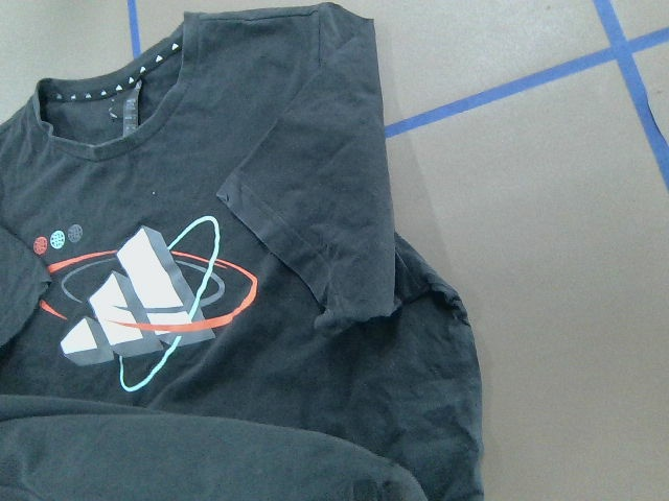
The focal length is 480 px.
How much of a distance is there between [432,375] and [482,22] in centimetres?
27.0

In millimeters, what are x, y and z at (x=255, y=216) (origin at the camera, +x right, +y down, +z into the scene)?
(-67, -27, 402)

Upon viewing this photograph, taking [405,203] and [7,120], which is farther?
[7,120]

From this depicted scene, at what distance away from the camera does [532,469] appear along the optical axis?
30.4cm

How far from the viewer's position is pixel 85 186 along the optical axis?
47.0cm

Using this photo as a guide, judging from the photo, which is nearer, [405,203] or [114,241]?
[405,203]

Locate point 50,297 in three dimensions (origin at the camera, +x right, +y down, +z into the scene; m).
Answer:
(-0.270, 0.047, 0.457)

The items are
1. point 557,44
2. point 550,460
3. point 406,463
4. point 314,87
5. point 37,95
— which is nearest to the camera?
point 550,460

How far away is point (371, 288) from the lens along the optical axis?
33.3cm

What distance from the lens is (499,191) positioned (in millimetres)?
345

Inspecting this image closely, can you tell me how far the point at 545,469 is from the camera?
30.2 cm

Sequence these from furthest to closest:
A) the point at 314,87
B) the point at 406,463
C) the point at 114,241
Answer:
the point at 114,241 > the point at 314,87 > the point at 406,463

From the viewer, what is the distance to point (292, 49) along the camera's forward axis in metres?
0.424

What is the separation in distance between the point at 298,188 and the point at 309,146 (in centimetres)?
3.5

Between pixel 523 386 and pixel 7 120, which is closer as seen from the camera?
pixel 523 386

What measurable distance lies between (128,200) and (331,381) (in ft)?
0.843

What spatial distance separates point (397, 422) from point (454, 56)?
10.93 inches

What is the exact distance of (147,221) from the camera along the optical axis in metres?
0.438

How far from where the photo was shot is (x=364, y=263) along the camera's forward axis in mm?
343

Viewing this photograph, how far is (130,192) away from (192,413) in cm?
21.1

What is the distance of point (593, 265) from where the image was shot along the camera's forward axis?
12.42 inches

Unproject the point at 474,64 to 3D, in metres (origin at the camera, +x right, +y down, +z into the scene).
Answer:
(0.105, -0.141, 0.369)

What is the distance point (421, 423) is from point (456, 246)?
0.126 metres
